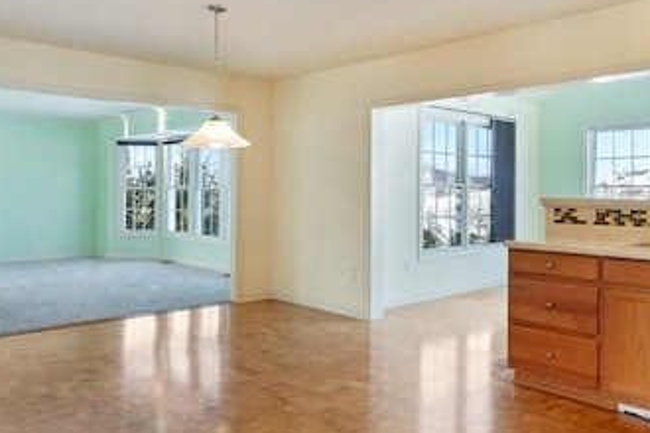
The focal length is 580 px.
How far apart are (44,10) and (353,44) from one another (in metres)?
2.30

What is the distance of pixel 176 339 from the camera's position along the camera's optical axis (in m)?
5.13

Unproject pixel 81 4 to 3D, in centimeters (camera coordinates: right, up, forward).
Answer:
(-162, 144, 413)

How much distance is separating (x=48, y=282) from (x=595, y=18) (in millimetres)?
7429

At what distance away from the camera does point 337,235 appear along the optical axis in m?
6.03

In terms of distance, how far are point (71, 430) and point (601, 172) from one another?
7163 millimetres

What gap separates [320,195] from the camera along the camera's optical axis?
626 centimetres

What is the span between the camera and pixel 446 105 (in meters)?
6.83

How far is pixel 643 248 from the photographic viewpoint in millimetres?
3197

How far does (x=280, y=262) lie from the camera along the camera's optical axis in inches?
269

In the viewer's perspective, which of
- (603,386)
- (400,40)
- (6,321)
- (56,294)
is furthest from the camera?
(56,294)

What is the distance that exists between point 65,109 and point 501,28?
764 centimetres

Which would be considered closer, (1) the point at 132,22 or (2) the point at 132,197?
(1) the point at 132,22

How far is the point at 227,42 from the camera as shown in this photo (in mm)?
5042

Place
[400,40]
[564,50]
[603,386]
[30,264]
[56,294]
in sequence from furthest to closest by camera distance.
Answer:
[30,264] → [56,294] → [400,40] → [564,50] → [603,386]

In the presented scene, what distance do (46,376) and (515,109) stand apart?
20.5 feet

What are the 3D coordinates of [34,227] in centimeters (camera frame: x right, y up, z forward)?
(-499, -17, 1081)

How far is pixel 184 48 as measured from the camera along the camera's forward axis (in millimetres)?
5328

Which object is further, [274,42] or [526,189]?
[526,189]

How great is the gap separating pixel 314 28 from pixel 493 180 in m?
4.00

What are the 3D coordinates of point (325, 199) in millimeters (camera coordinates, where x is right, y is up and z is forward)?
(34, 181, 6180)

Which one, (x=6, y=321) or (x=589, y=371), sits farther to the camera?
(x=6, y=321)

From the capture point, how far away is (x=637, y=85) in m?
7.39
